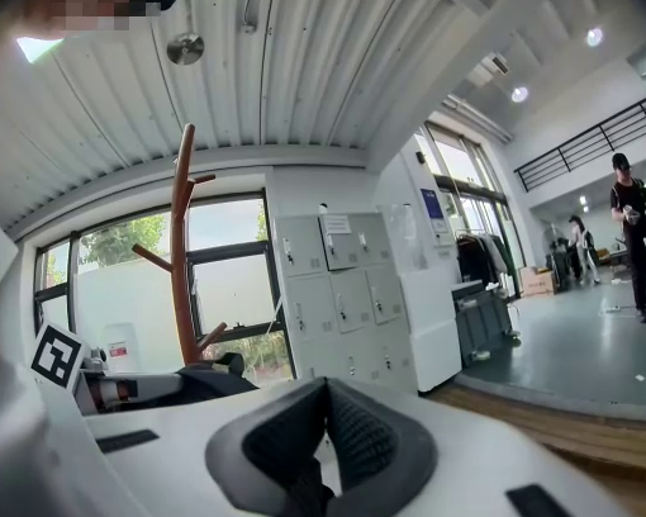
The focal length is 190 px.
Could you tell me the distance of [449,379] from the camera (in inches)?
54.48

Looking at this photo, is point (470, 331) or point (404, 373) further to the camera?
point (470, 331)

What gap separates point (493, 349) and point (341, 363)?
181.8 centimetres

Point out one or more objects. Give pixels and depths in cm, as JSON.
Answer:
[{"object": "coat rack", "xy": [183, 251], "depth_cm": 34.7}]

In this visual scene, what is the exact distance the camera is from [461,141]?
421.3 cm

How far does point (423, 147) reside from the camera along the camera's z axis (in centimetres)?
339.3

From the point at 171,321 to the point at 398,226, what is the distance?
2.405 m

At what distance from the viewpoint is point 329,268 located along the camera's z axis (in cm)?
131.1

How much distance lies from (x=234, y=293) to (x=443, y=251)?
259.4cm

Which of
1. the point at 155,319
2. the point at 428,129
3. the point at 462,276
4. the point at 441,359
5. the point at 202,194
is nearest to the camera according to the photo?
the point at 441,359

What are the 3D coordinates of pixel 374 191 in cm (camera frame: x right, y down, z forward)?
(60.6, -80.7, 221.1)

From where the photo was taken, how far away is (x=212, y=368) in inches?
9.10

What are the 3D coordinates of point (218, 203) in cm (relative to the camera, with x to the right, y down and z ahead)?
(-116.1, -63.4, 198.4)

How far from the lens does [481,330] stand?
62.23 inches

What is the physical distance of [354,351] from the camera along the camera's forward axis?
122.2 centimetres

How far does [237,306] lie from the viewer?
5.740 ft

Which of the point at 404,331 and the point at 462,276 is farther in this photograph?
the point at 462,276

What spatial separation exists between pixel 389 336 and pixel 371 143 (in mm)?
2091
